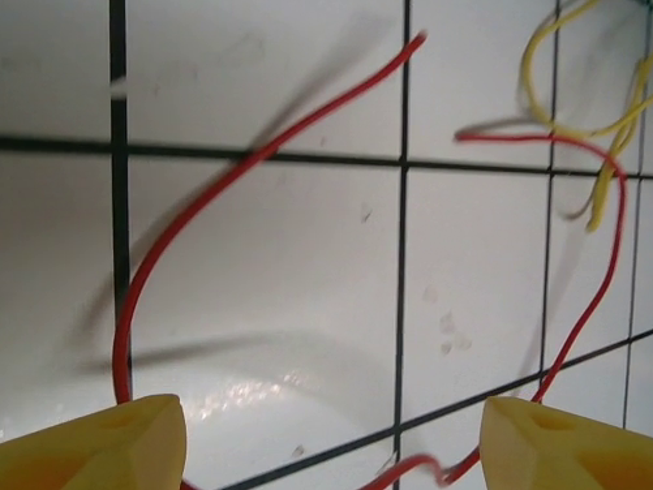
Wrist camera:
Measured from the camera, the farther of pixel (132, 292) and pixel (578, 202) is pixel (578, 202).
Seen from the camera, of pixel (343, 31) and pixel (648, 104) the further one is pixel (648, 104).
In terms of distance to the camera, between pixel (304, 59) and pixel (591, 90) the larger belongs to pixel (591, 90).
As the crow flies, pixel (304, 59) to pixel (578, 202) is 17.7 cm.
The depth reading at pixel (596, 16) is 26.0 cm.
